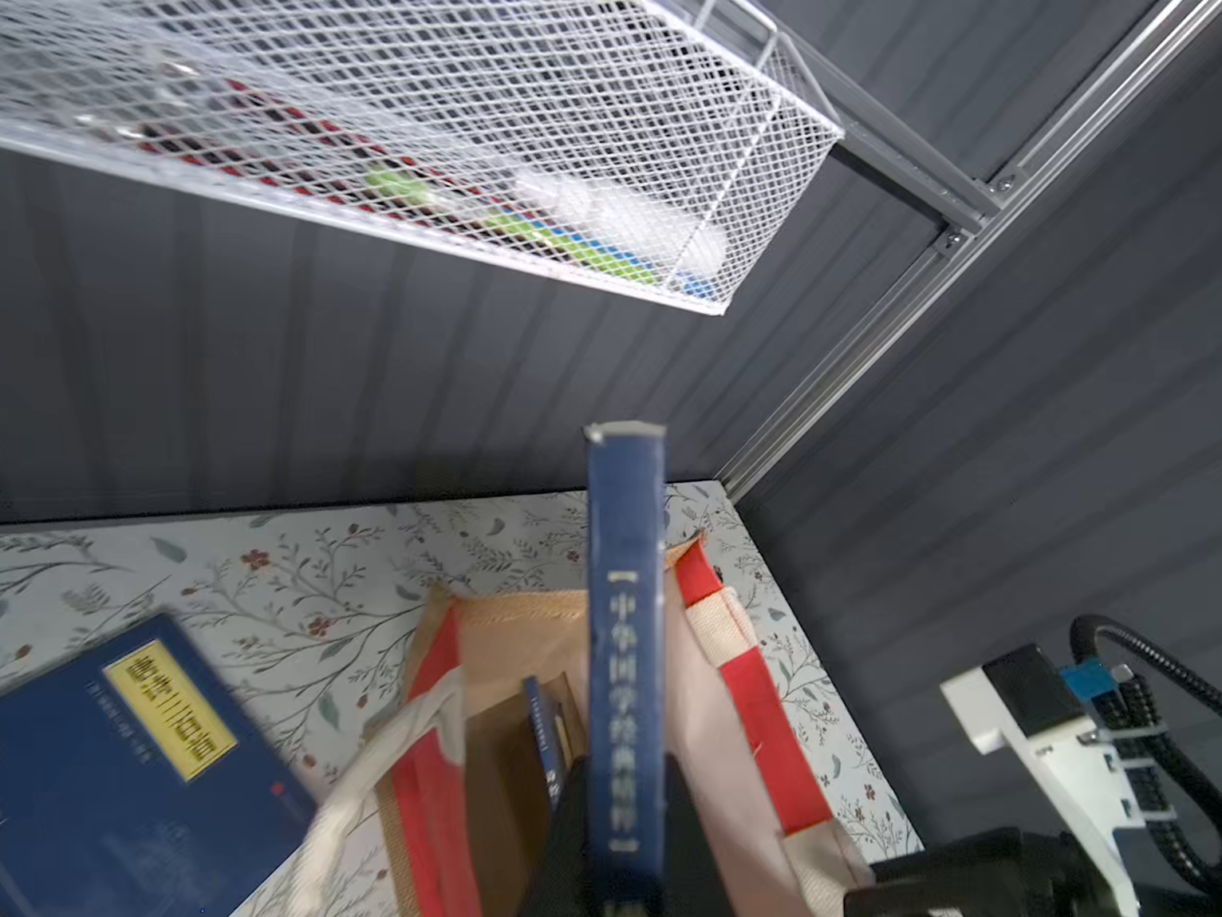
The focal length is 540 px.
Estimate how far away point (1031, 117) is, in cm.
49.1
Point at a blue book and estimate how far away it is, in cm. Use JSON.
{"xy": [623, 444], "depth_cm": 5.9}
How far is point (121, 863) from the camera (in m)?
0.312
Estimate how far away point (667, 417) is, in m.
0.650
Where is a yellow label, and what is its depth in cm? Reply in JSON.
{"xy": [150, 680], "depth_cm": 36.3}
